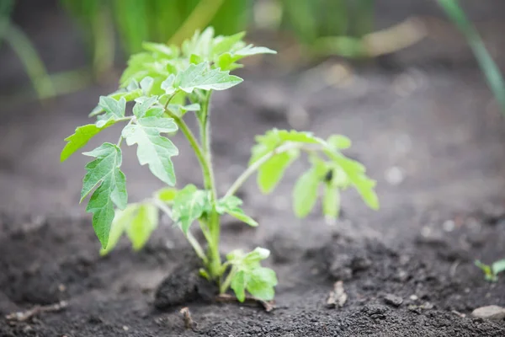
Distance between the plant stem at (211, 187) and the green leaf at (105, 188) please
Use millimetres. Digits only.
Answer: 89
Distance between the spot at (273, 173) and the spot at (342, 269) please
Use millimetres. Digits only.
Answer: 86
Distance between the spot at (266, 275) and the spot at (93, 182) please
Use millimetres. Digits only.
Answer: 133
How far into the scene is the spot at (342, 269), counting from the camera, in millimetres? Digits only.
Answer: 599
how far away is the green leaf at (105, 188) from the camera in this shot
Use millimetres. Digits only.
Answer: 491
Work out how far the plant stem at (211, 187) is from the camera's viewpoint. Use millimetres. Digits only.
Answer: 557
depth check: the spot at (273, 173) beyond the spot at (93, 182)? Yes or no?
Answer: yes
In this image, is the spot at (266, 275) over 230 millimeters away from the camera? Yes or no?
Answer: yes
